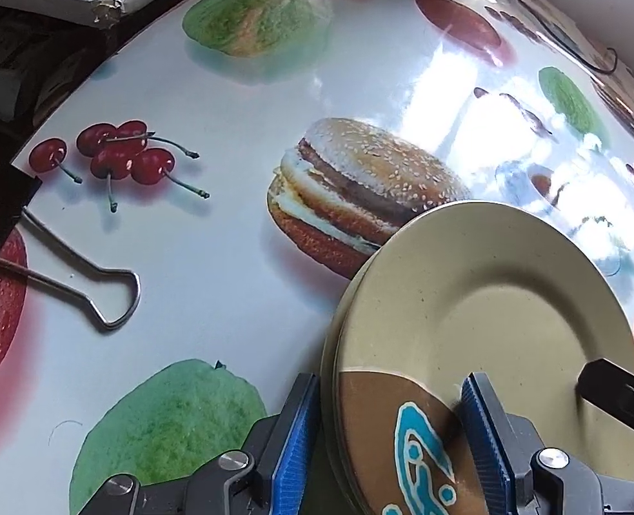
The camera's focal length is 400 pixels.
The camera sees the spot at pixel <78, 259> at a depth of 12.7 cm.
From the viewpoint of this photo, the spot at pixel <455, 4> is 28.9 cm away.
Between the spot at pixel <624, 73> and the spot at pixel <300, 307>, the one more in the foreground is the spot at pixel <300, 307>.
